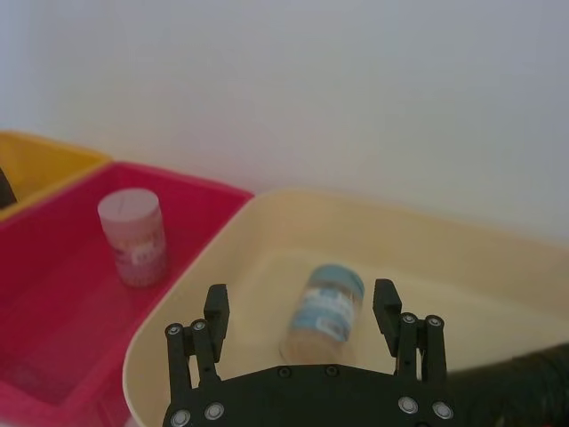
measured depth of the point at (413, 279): 36.2 cm.
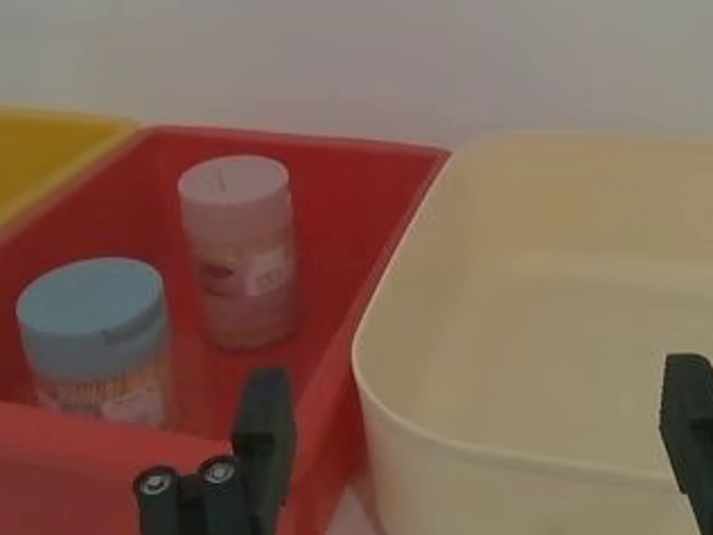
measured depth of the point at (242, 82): 55.8 cm.
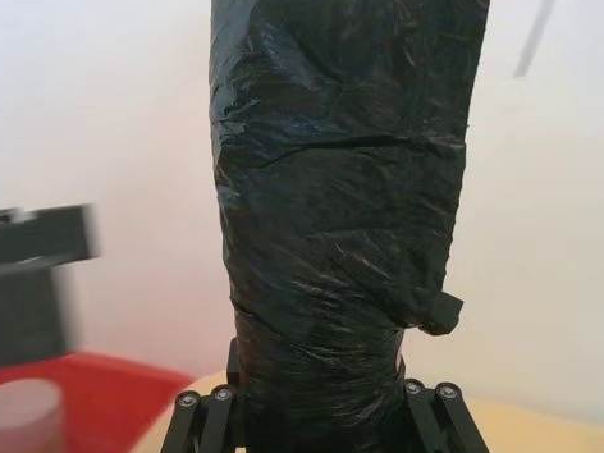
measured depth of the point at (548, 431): 35.6 cm.
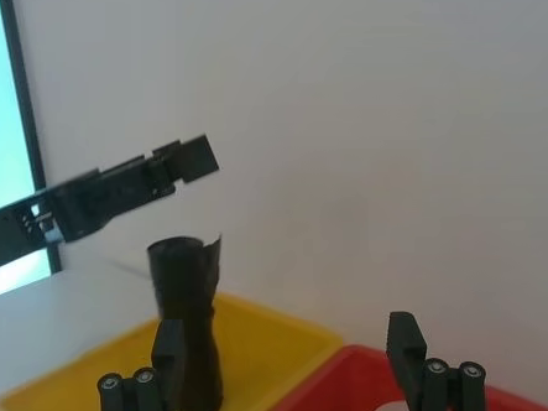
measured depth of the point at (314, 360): 39.7 cm.
